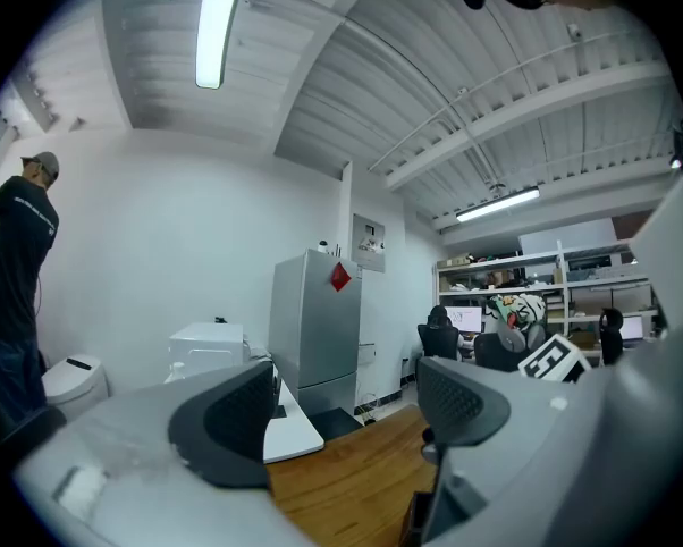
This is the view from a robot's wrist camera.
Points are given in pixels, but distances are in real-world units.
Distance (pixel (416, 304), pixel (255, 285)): 2.15 meters.
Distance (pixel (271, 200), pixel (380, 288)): 1.38 meters.
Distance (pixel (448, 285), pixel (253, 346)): 2.82 meters.
